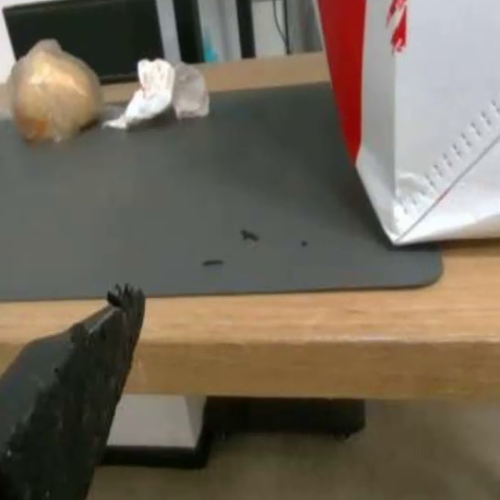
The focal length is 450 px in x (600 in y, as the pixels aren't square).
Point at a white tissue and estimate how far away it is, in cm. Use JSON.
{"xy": [170, 85], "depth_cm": 45.3}
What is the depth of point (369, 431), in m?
1.21
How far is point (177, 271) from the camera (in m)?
0.23
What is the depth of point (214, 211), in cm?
28.8
